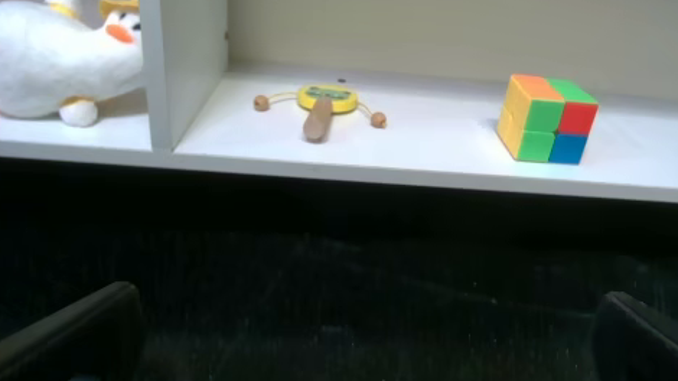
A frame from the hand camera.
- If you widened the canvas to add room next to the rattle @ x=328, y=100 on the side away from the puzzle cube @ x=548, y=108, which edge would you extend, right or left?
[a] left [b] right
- a
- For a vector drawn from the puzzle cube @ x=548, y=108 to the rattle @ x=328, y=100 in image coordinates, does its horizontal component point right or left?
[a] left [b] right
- a
